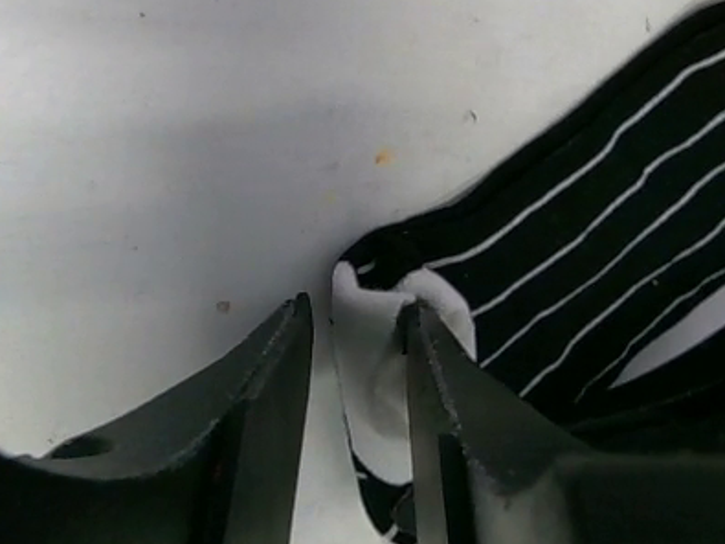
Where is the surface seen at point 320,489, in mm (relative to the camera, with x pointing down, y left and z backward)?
(52, 10, -177)

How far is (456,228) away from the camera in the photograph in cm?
15.1

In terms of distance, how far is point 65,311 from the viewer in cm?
12.9

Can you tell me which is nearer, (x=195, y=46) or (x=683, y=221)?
(x=195, y=46)

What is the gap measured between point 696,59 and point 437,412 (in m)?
0.112

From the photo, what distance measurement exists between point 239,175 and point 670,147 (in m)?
0.101

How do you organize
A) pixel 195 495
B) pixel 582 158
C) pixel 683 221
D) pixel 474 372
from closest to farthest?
1. pixel 195 495
2. pixel 474 372
3. pixel 582 158
4. pixel 683 221

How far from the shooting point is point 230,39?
4.70 inches

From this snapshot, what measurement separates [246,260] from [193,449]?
0.223ft

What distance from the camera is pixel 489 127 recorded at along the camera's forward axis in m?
0.150

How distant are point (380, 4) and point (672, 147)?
0.081 meters

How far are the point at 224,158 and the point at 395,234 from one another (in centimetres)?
4.0

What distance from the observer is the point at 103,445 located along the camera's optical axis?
0.077 meters

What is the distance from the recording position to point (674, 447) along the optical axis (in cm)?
15.8

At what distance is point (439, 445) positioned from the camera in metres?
0.081

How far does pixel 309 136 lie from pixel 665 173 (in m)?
0.089

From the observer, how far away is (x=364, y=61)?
13.1cm

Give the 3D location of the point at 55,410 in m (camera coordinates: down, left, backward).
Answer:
(0.026, 0.057, -0.137)

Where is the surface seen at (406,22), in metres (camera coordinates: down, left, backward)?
(-0.046, -0.008, -0.131)

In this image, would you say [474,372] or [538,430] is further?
[474,372]

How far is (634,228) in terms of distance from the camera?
172 mm

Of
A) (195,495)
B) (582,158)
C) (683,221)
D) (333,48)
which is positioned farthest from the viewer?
(683,221)

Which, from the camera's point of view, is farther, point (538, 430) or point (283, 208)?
point (283, 208)
